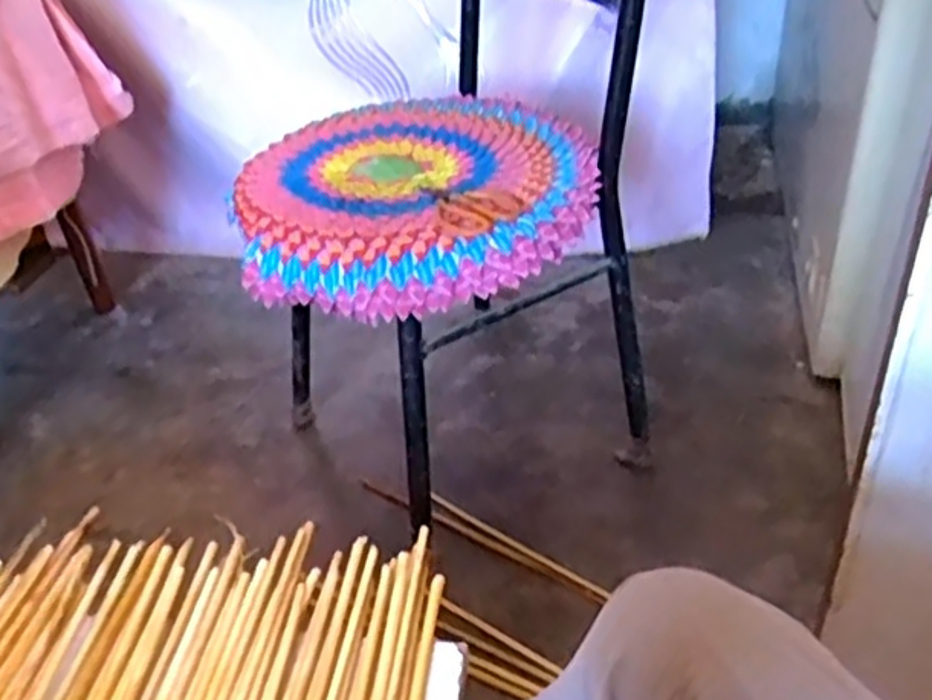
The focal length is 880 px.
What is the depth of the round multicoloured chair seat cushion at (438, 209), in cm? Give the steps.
Endpoints: (239, 226), (600, 186)
Physical size ≈ 40.2 cm
Size in the image = √((600 − 239)² + (226 − 186)²) = 363 px
Depth = focal length × physical size / size in the image = 880 × 40.2 / 363 = 97.5 cm
